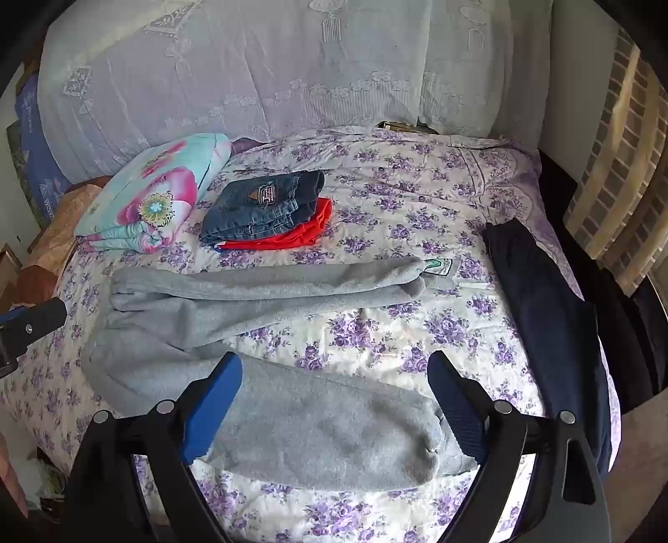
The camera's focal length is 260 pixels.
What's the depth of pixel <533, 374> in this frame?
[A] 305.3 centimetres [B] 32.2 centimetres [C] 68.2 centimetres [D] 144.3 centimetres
[B] 32.2 centimetres
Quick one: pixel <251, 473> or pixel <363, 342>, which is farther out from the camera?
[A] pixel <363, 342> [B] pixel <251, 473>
[A] pixel <363, 342>
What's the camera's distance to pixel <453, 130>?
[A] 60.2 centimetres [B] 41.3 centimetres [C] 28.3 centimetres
[A] 60.2 centimetres
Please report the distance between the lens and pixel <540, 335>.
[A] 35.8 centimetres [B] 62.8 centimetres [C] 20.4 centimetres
[A] 35.8 centimetres
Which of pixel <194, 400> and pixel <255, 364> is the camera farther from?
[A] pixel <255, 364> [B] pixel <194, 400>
[A] pixel <255, 364>
